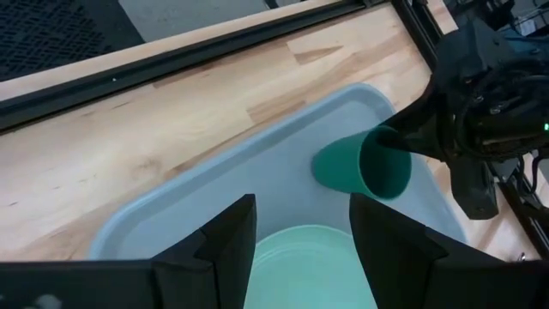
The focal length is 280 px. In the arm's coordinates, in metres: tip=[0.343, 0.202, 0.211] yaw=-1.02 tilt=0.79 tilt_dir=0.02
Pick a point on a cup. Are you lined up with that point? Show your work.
Cup: at (369, 159)
Spot straight below the gripper: (194, 231)
Gap right in the picture ≈ 0.181 m
Gap up in the picture ≈ 0.083 m
Picture right, in the arm's axes = (cos(yaw), sin(yaw)) = (cos(-1.02), sin(-1.02)) = (0.523, -0.852)
Picture up, in the arm's axes = (-sin(yaw), cos(yaw)) = (0.852, 0.523)
Move = gap right × picture right + gap up × picture up = 0.181 × (0.523, -0.852) + 0.083 × (0.852, 0.523) = (0.165, -0.111) m
Goal = tip + move = (0.343, 0.202) + (0.165, -0.111) = (0.508, 0.091) m
Length of the move = √(0.165² + (-0.111)²) = 0.199 m
Lined up (within 0.02 m)? 0.199 ≥ 0.02, so no
